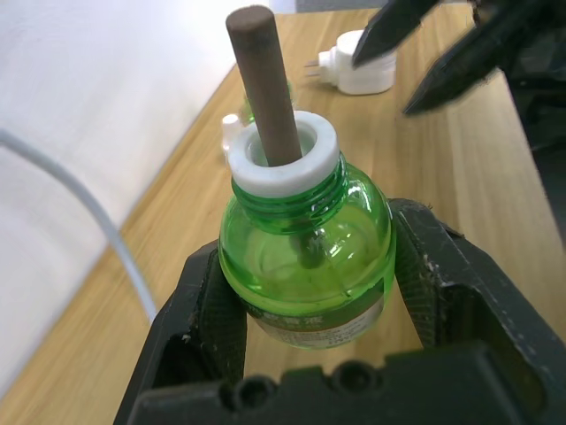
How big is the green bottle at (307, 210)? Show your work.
Real span ≈ 5.5 cm
Edges: (307, 112), (307, 347)
Apparent span = 347 - 112 = 235 px
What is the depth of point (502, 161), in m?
0.276
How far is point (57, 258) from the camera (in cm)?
18.8
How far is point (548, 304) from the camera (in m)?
0.191
